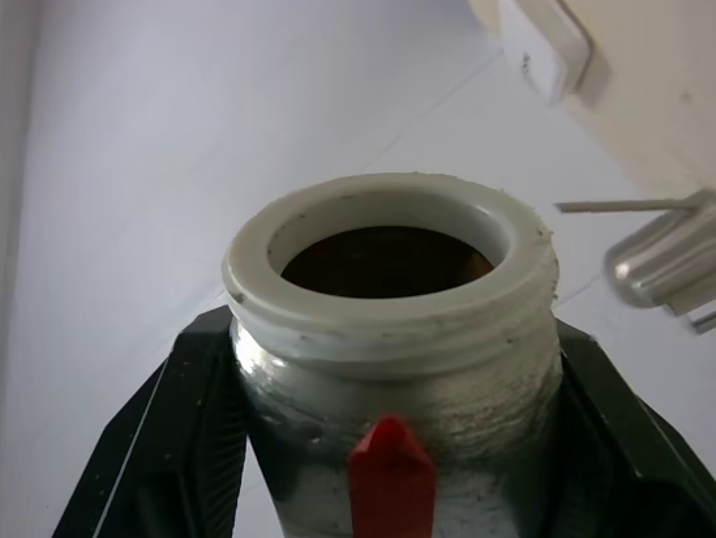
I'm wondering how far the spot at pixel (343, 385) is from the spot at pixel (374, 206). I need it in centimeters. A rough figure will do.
3 cm
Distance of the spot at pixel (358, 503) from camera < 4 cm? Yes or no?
no
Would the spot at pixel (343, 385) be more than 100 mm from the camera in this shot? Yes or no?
no
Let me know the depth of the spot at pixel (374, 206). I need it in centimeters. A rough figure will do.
7 cm
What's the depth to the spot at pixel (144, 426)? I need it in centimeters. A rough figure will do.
6 cm
